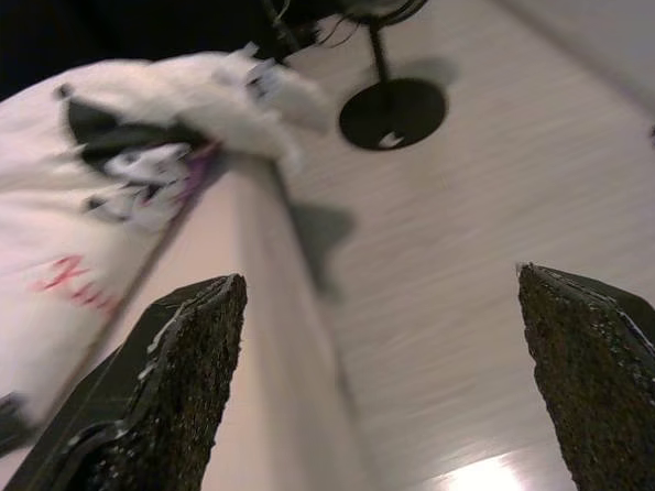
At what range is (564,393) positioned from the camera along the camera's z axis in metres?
0.085

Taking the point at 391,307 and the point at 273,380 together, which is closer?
the point at 273,380

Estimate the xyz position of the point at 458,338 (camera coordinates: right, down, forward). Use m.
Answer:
(0.243, 0.172, 0.831)

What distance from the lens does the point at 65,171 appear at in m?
0.446

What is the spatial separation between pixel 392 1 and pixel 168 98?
697mm

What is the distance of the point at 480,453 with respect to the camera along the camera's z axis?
29.18 inches

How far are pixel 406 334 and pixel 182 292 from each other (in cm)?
79.7

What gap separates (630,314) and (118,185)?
0.463m

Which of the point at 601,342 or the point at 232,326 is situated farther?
the point at 232,326

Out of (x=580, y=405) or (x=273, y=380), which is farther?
(x=273, y=380)

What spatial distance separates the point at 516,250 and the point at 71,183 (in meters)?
0.768

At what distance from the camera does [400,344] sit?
0.849 m

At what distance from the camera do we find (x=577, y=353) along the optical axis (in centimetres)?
7.9

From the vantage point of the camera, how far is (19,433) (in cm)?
37.1

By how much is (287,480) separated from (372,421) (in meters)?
0.518

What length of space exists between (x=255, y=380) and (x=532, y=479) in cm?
55.4

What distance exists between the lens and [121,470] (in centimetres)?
5.7

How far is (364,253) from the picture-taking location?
3.157 ft

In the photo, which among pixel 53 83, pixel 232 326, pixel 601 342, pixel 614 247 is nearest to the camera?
pixel 601 342

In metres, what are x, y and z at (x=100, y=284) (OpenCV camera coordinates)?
(-0.211, 0.036, 0.424)

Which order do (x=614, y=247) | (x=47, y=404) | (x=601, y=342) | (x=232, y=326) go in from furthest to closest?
(x=614, y=247) > (x=47, y=404) > (x=232, y=326) > (x=601, y=342)

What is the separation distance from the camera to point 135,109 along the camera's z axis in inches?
19.03

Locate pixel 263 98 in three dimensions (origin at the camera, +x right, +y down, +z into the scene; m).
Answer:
(-0.081, -0.188, 0.576)
